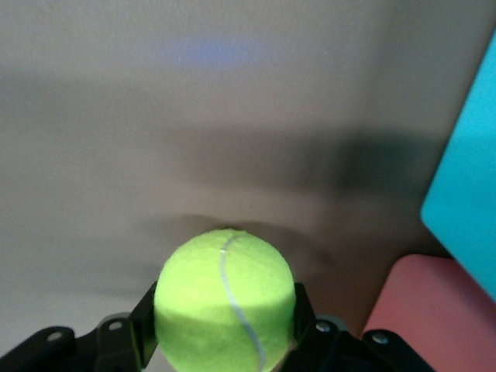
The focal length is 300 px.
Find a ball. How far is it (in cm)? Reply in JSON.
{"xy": [225, 300], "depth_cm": 12.1}
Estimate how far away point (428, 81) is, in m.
0.140
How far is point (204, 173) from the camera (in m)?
0.151
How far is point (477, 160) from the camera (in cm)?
12.7
